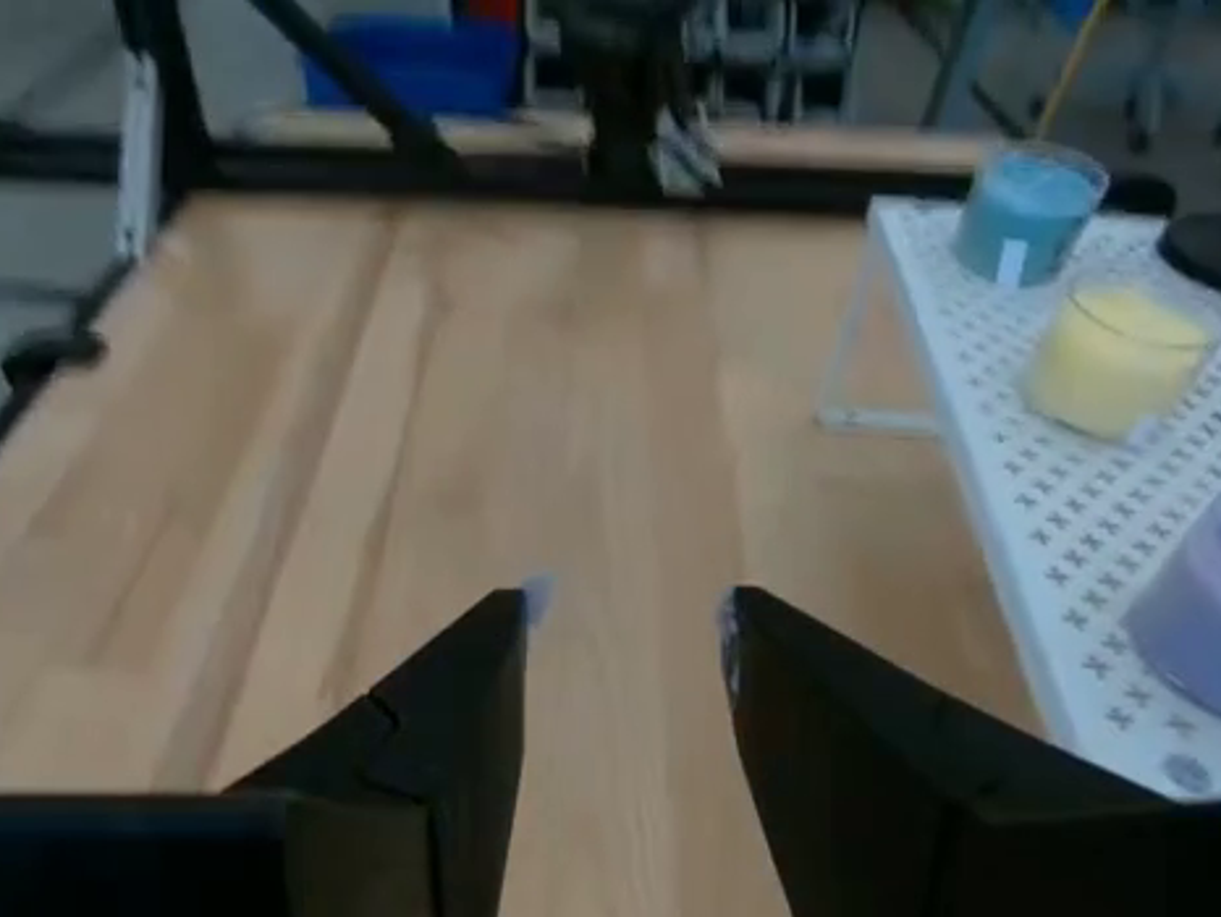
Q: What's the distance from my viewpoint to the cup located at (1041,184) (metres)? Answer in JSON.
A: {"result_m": 0.363}
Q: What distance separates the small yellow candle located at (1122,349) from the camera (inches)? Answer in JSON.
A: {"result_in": 10.9}
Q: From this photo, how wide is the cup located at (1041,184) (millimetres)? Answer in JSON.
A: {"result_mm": 48}
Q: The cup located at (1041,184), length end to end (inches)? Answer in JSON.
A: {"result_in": 2.7}
